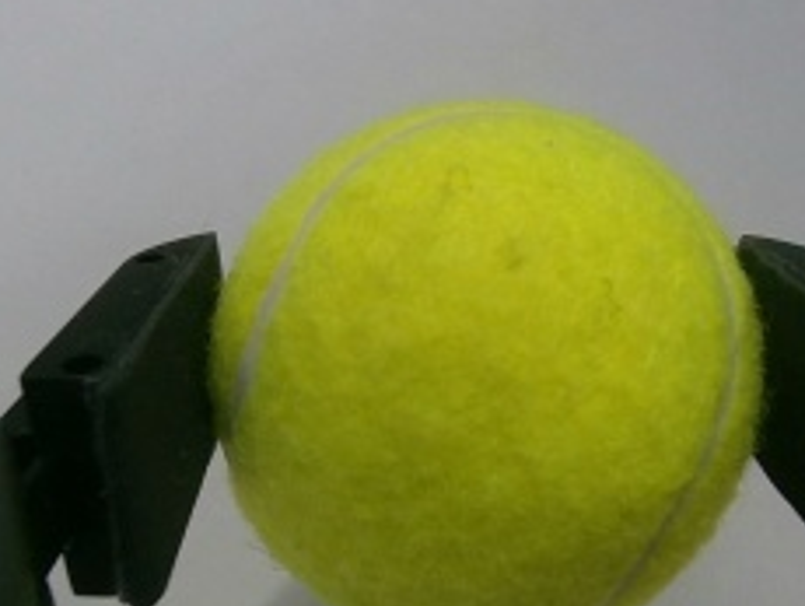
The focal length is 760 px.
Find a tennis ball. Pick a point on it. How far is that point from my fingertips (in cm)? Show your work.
Where the fingertips would meet: at (460, 321), depth ~ 10.8 cm
Tennis ball: at (484, 345), depth ~ 7.0 cm
Forward = object depth - fingertip depth = 7.0 - 10.8 = -3.8 cm
Right of the fingertips ~ 0.1 cm
Down from the fingertips ~ 0.4 cm
Distance = sqrt(forward**2 + right**2 + down**2) = sqrt((-3.8)**2 + 0.1**2 + 0.4**2) = 3.8 cm
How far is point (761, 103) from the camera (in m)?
0.26
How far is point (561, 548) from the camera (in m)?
0.07
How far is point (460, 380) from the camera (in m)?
0.07
